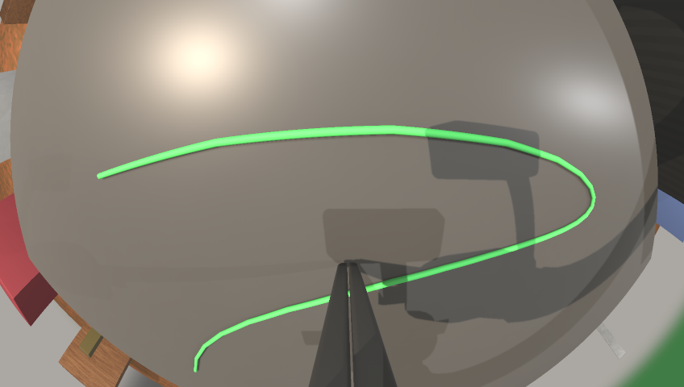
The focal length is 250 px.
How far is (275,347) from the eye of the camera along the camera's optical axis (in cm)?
17.3

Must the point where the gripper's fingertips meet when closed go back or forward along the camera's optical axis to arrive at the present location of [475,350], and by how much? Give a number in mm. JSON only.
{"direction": "forward", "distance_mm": 59}

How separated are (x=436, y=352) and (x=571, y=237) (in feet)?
0.52

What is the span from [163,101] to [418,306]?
0.20 metres

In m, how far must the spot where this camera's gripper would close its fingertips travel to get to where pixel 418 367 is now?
0.17

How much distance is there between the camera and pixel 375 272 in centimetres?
14.0

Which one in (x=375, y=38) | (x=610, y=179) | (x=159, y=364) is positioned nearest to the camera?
(x=375, y=38)

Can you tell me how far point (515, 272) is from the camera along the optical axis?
14.9 cm

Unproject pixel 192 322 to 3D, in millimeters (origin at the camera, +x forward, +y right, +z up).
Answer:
(163, -128, -110)

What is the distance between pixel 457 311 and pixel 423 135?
0.14m

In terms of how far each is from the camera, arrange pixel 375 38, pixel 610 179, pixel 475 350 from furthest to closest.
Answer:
1. pixel 475 350
2. pixel 610 179
3. pixel 375 38

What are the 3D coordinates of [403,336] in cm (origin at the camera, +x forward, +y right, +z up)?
(16.9, 4.9, -11.4)

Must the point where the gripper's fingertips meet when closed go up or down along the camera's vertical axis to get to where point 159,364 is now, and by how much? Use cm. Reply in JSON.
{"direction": "down", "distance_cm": 19.8}

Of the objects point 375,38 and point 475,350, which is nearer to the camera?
point 375,38

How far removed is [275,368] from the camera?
0.623 ft

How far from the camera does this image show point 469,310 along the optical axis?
161 mm

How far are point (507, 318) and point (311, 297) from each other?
0.18 m

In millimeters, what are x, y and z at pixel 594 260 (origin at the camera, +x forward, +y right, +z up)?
(157, 272, -73)

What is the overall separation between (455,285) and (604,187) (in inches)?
6.44

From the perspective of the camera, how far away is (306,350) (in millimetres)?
174

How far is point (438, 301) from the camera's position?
15.4 centimetres

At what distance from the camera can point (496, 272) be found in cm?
14.7

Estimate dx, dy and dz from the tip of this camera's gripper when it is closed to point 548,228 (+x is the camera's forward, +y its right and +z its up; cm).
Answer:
(0.2, 14.9, 1.4)

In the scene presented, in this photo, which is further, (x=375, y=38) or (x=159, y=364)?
(x=159, y=364)

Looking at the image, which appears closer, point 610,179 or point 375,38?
point 375,38

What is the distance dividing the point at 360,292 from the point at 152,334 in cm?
25.0

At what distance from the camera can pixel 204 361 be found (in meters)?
0.19
